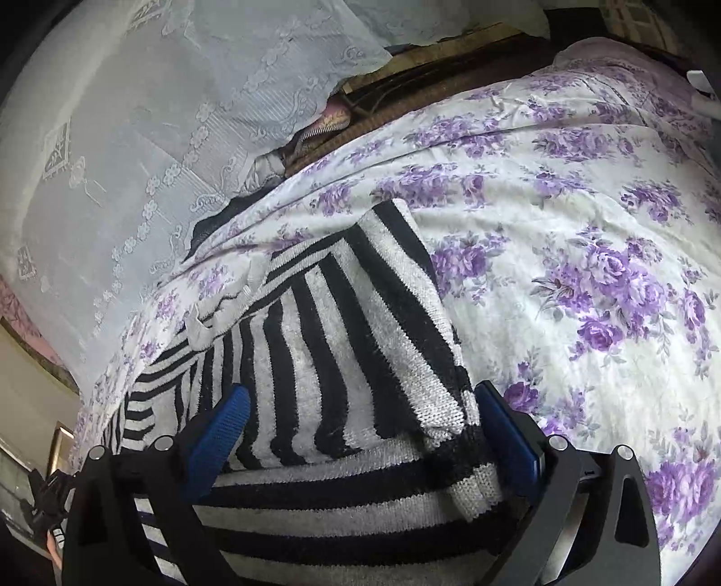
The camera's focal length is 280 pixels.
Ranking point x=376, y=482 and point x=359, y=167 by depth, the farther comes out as point x=359, y=167.
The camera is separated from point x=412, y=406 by 3.6 inches.
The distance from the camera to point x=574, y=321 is 3.6 inches.
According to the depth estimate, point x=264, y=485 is 4.4 inches from the camera.
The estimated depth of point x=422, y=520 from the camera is 2.9 inches.
